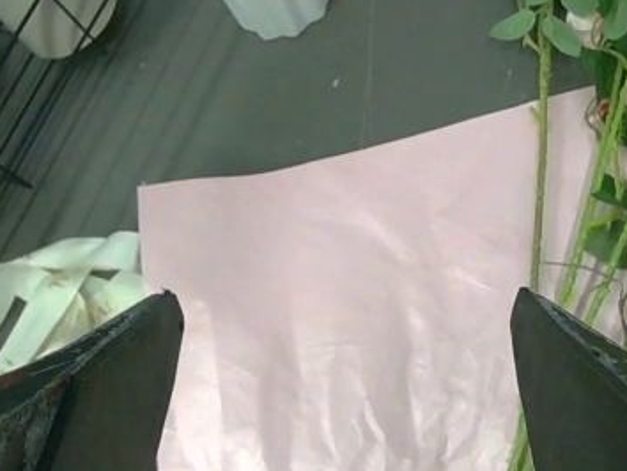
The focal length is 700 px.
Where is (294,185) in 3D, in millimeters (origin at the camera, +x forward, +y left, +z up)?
(477, 12, 35)

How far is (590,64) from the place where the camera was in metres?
0.399

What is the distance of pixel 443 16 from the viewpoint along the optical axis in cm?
48.7

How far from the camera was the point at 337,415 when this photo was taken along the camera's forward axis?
0.413 meters

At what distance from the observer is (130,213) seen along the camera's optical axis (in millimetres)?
518

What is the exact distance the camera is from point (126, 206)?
0.521 m

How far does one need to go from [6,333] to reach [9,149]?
0.528ft

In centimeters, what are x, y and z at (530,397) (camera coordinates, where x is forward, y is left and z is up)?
(13.3, -4.2, -3.1)

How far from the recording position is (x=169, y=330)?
0.468 feet

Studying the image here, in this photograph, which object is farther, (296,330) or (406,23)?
(406,23)

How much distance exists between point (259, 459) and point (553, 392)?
0.318m

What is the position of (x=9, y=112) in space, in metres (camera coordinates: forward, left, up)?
(0.591, 0.252, 0.103)

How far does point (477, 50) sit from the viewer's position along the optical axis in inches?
18.48

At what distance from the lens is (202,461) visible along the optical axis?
0.413 m

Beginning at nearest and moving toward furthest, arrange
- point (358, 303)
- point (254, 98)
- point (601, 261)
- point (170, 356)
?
1. point (170, 356)
2. point (601, 261)
3. point (358, 303)
4. point (254, 98)

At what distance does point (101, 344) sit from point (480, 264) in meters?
0.335

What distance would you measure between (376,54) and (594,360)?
421 mm

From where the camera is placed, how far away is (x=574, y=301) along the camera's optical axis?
0.393 m

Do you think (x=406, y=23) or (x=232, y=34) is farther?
(x=232, y=34)

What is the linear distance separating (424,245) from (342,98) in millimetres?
128

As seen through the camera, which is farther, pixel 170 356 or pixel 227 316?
pixel 227 316

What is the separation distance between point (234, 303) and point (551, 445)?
342 mm

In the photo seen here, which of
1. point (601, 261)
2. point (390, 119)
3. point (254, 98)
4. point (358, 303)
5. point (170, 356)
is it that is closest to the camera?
point (170, 356)
